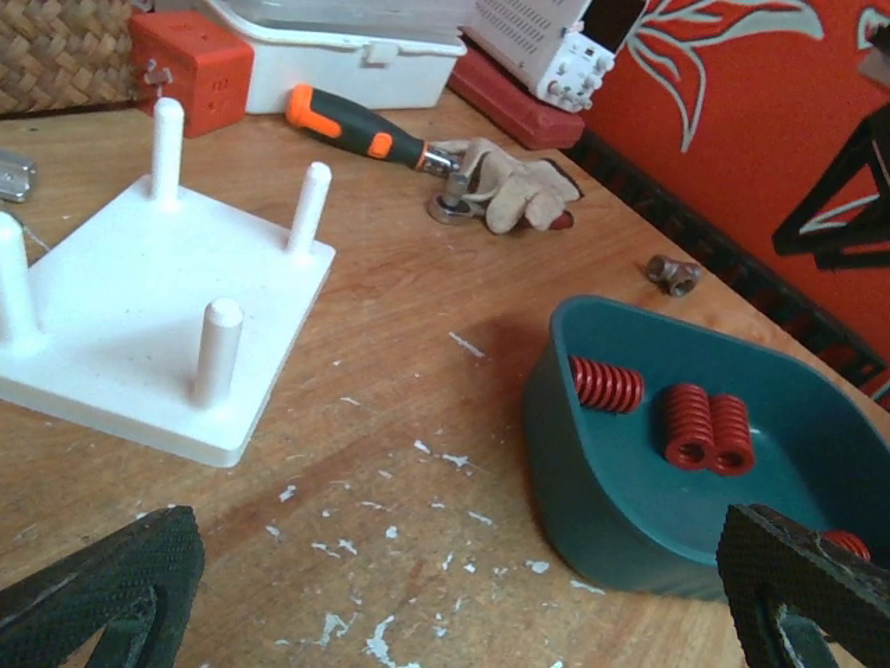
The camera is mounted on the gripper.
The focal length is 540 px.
Operator: What is the up/down distance the TCP must travel in the tool frame to align with the wicker basket at column 63, row 48?
Robot: You need 9.0 cm up.
Operator: The orange-handled screwdriver at column 338, row 121 — left of the gripper or not?
Robot: Yes
Operator: How much approach distance remains between the fingertips and the wicker basket at column 63, row 48?
Robot: 28.1 cm forward.
Operator: If the gripper were to line up with the wicker basket at column 63, row 48, would it shift left or right?
Robot: Left, as far as I can tell.
Operator: Question for the scene: gripper goes 30 cm ahead in its facing direction — is the white plastic peg plate at column 174, row 279 still beyond it?
Robot: No
Operator: How far past the fingertips, in the pointing direction, is the orange-handled screwdriver at column 338, row 121?
Robot: Roughly 39.8 cm ahead of the tips.
Operator: left or right of the jaws: the white plastic peg plate at column 174, row 279
Robot: Easy: left.
